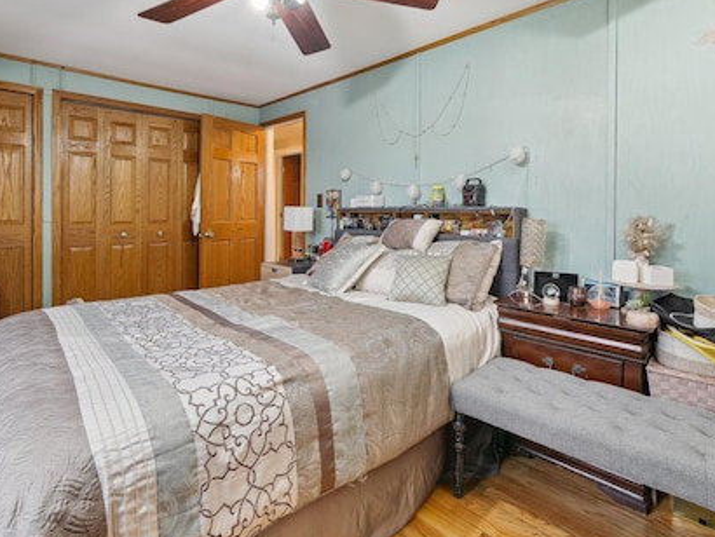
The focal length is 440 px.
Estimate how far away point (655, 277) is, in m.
2.158
